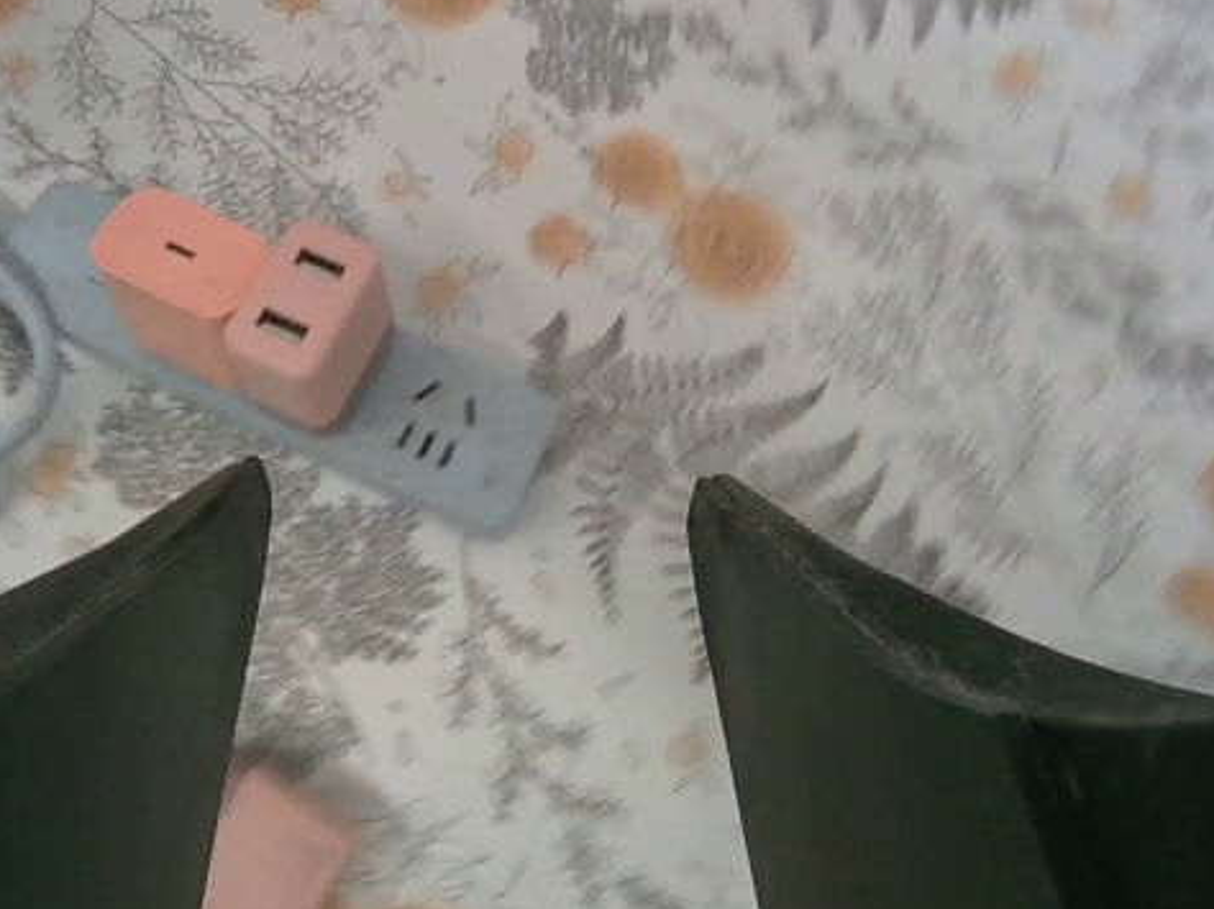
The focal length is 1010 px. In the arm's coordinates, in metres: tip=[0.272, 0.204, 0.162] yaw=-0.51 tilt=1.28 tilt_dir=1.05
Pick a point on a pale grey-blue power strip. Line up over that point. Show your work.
Pale grey-blue power strip: pixel (446, 434)
Going straight down, the gripper lands at: (475, 643)
Offset right in the picture ≈ -0.008 m
Offset up in the picture ≈ 0.053 m
Picture right, in the arm's axes = (cos(yaw), sin(yaw)) = (cos(-0.51), sin(-0.51)) = (0.873, -0.488)
Picture up, in the arm's axes = (-sin(yaw), cos(yaw)) = (0.488, 0.873)
Move = offset right × picture right + offset up × picture up = -0.008 × (0.873, -0.488) + 0.053 × (0.488, 0.873) = (0.019, 0.050) m
Target = tip + move = (0.272, 0.204) + (0.019, 0.050) = (0.291, 0.254) m
Length of the move = √(0.019² + 0.050²) = 0.053 m
Already lined up (within 0.02 m)? 0.053 ≥ 0.02, so no
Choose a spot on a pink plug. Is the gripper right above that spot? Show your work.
Pink plug: pixel (283, 853)
Going straight down, the gripper lands at: (475, 643)
Offset right in the picture ≈ -0.046 m
Offset up in the picture ≈ -0.055 m
Picture right, in the arm's axes = (cos(yaw), sin(yaw)) = (cos(-0.51), sin(-0.51)) = (0.873, -0.488)
Picture up, in the arm's axes = (-sin(yaw), cos(yaw)) = (0.488, 0.873)
Move = offset right × picture right + offset up × picture up = -0.046 × (0.873, -0.488) + (-0.055) × (0.488, 0.873) = (-0.067, -0.026) m
Target = tip + move = (0.272, 0.204) + (-0.067, -0.026) = (0.205, 0.178) m
Length of the move = √((-0.067)² + (-0.026)²) = 0.072 m
Lined up (within 0.02 m)? 0.072 ≥ 0.02, so no
